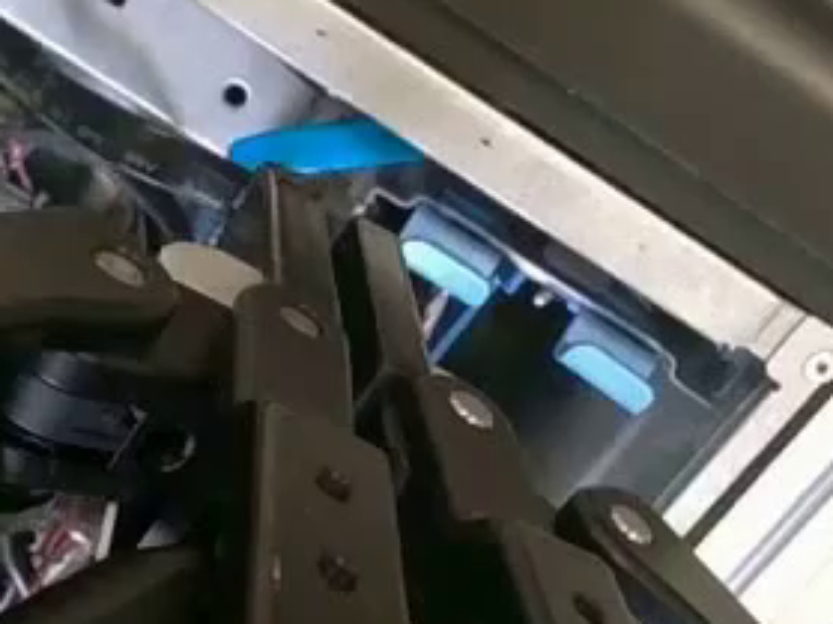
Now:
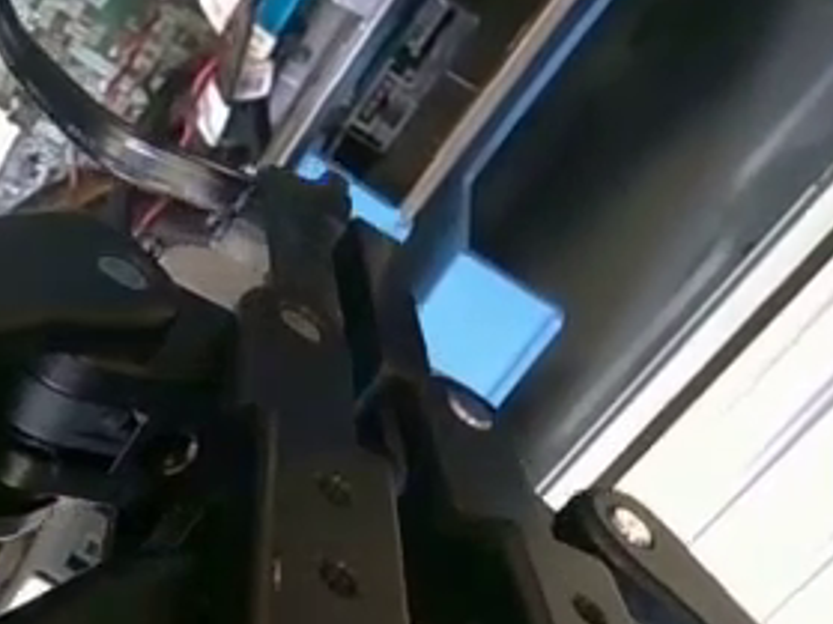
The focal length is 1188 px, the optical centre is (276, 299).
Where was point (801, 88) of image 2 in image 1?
[608, 440]
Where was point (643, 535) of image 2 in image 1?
on the gripper
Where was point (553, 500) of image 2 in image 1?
out of view
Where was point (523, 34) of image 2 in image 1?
hidden
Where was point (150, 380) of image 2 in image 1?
on the gripper
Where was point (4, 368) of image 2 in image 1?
on the gripper
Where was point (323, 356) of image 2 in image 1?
on the gripper
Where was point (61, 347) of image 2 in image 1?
on the gripper
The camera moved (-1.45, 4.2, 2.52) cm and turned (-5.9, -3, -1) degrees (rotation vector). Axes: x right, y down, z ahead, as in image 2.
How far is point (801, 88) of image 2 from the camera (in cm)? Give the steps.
In image 1: (608, 440)
Lens distortion: small
Without the rotation = (608, 440) rotated by (5.9, 3, 1) degrees = (672, 325)
Shift in y = 325 - 88 = 237 px
Pixels from centre = 325 - 299 = 26 px
Depth = (focal length * move down - pixels from centre * move ahead) / shift = (1188 * 4.2 - 26 * 2.52) / 237 = (4989.6 - 65.52) / 237 = 4924.08 / 237 = 20.8 cm
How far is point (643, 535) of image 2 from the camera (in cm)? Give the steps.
In image 1: it moves with the camera, so can't triangulate
Depth by eye ≈ 11.7 cm
